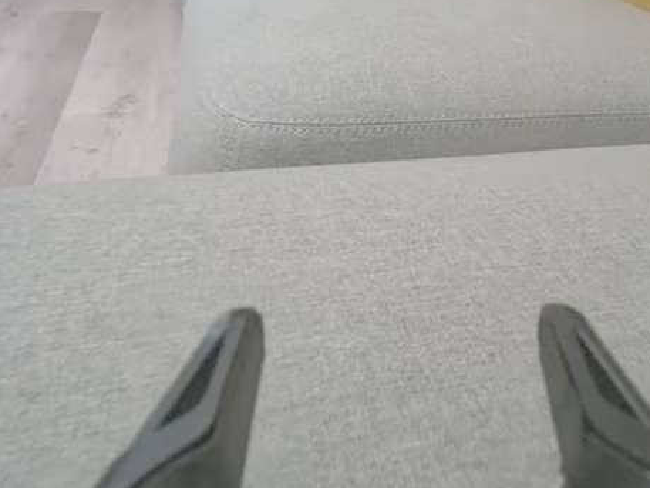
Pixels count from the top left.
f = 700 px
Need depth of the surface at <393, 57> from the camera. Measure in mm. Just the number.
568

what's the real distance the surface at <361, 322> to the surface at <66, 336>
Measure in mm. Just the number.
87

The surface at <454, 12> and the surface at <553, 101>: which of them is farther from the lens?
surface at <454, 12>

Please report the distance between the lens and the surface at <10, 319>. Measure in mm. Just the number.
221

How far from the camera would you say the surface at <96, 37> is, in mm? Just the number.
1943

camera to the surface at <66, 336> distance pls
Measure in mm. Just the number.
212

Checking: how far is the surface at <10, 319> from the surface at <96, 37>, in mm? Just the number.
1886

How far away does the surface at <361, 322> sit from the point where this was shot, in mm? Just the number.
214

